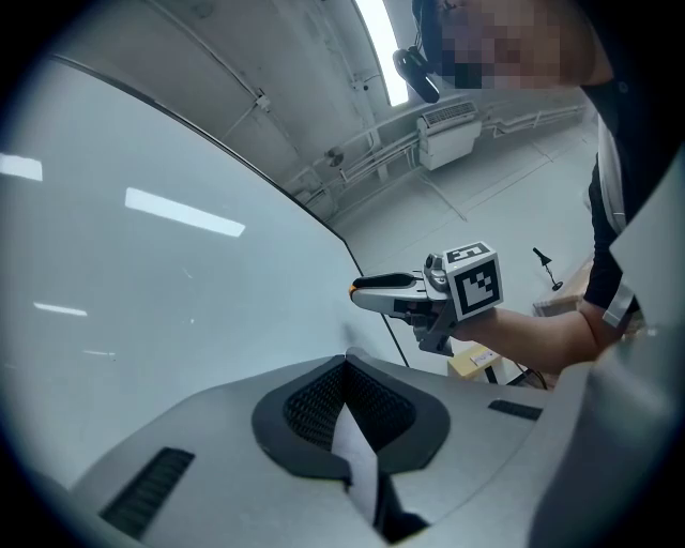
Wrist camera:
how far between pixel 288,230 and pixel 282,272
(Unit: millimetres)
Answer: 101 millimetres.
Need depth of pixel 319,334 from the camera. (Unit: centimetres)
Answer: 17.3 centimetres.
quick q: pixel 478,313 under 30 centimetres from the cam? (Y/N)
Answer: Y.
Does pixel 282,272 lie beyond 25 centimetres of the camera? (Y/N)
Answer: N.
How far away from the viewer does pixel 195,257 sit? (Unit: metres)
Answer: 0.095 metres.
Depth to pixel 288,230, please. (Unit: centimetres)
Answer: 25.2 centimetres.
